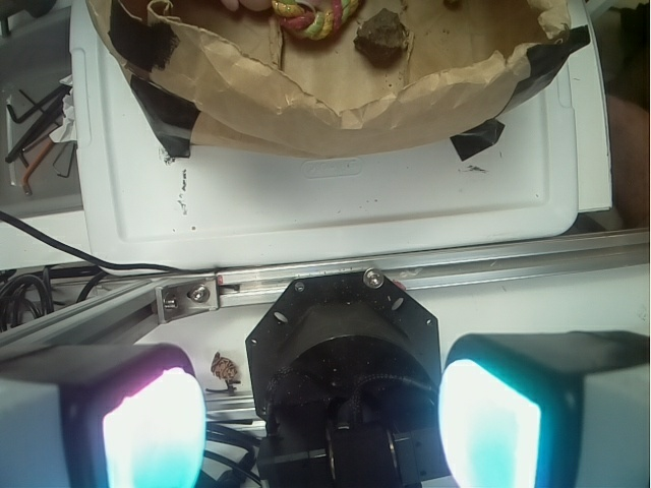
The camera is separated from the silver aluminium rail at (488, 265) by 251 mm.
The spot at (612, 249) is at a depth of 246 mm.
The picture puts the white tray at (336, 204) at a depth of 259 mm.
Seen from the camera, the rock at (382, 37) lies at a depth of 246 mm.
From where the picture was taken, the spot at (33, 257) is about 273 mm away.
